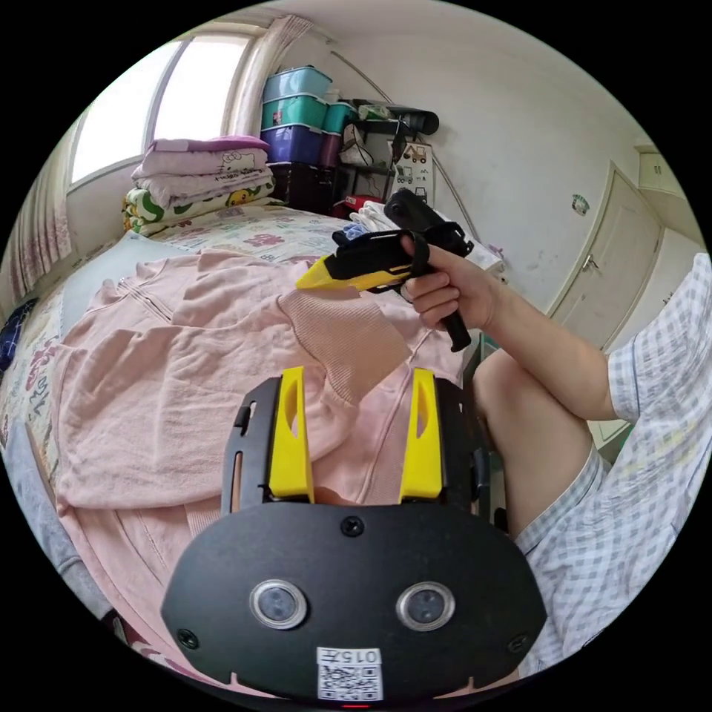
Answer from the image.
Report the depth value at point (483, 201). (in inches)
78.0
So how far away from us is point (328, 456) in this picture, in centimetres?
26.9
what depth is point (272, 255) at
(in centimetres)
74.9
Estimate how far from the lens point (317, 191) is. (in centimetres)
204.5
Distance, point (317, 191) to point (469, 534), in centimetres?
300.7
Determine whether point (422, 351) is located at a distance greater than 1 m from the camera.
nope
